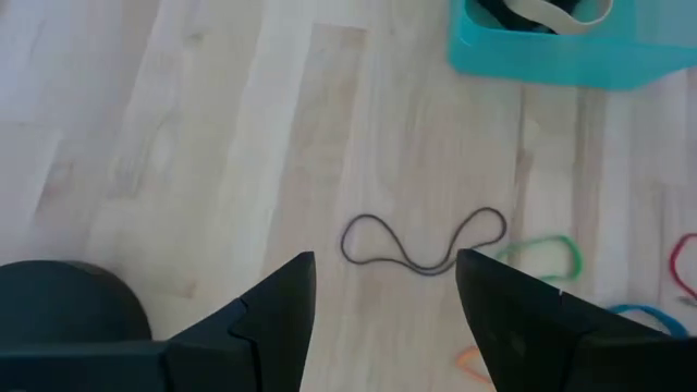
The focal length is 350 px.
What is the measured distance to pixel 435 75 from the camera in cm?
30.1

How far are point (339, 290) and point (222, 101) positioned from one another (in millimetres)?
182

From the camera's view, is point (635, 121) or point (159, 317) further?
point (635, 121)

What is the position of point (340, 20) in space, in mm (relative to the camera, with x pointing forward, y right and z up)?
(310, -10, 159)

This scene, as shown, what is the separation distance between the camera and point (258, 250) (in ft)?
0.888

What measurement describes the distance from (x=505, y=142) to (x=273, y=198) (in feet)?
0.637

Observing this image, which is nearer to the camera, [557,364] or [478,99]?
[557,364]

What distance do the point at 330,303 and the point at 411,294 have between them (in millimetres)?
61

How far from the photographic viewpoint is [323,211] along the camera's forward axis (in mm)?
277

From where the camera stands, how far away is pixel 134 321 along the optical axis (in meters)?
0.247

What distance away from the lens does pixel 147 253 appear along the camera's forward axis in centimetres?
27.0

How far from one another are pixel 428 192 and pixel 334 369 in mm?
151

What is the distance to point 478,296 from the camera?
0.091 m

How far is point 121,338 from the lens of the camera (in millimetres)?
236

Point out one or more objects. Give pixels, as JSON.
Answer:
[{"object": "thin dark rubber band", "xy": [427, 270]}]

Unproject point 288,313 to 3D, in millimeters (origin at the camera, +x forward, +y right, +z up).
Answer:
(75, -13, -24)

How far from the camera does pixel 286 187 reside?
281 mm
